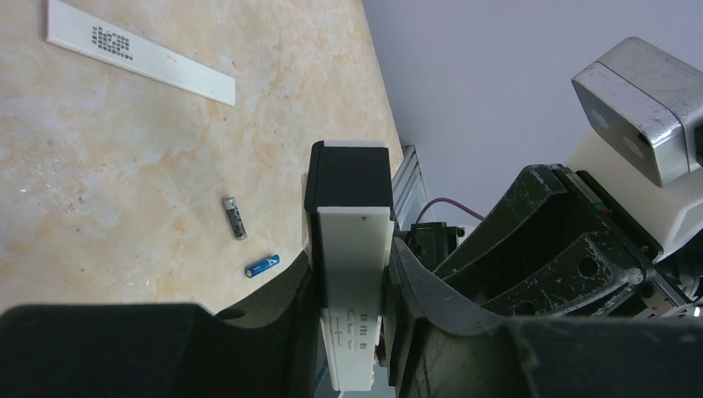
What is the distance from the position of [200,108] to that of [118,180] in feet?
0.32

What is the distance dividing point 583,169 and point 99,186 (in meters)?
0.29

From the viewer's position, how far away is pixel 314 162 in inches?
4.00

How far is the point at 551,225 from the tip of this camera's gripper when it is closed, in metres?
0.09

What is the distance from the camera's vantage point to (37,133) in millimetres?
213

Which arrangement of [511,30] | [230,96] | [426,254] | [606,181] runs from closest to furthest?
[606,181]
[230,96]
[426,254]
[511,30]

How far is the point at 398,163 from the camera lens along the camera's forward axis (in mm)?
752

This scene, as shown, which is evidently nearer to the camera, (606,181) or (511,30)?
(606,181)

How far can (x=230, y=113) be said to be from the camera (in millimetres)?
349

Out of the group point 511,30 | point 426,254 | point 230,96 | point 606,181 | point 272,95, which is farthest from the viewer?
point 511,30

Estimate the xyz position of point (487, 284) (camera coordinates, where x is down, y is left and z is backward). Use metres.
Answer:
(0.045, -0.067, -0.186)

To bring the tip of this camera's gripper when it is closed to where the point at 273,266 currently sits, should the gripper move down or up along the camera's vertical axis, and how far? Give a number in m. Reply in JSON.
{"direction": "down", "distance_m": 0.054}

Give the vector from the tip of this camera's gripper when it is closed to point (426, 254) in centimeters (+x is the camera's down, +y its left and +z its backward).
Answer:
(5.6, -9.5, -34.4)

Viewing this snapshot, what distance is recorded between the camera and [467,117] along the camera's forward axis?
0.74 m

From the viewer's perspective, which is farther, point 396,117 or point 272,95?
point 396,117

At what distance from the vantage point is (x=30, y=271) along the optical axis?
207 mm

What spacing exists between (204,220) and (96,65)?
13.9 cm

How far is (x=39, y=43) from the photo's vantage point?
0.711 feet

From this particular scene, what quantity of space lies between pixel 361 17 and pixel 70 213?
1.816ft

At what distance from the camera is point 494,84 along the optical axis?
69.0cm

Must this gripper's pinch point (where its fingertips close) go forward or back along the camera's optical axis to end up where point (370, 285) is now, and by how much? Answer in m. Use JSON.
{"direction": "back", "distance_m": 0.033}

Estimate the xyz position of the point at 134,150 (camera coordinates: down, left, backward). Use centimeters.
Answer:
(-3.6, 16.5, -26.4)

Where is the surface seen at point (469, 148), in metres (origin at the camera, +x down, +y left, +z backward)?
(-0.110, -0.245, -0.783)

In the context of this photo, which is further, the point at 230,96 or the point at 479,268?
the point at 230,96

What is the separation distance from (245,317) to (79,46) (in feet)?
0.92

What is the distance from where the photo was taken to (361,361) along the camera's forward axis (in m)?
0.16

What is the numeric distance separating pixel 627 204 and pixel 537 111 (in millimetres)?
612
